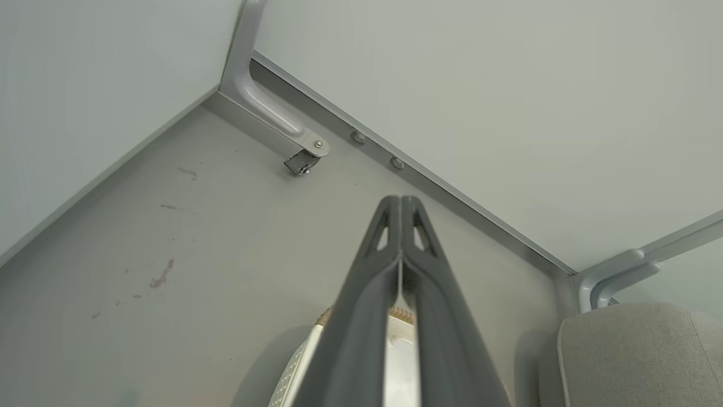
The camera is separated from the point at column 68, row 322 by 40.1 cm.
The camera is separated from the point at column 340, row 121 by 80.6 cm.
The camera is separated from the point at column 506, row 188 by 72.4 cm.
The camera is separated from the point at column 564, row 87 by 54.2 cm.
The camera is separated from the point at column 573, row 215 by 72.4 cm.
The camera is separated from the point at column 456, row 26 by 52.5 cm.
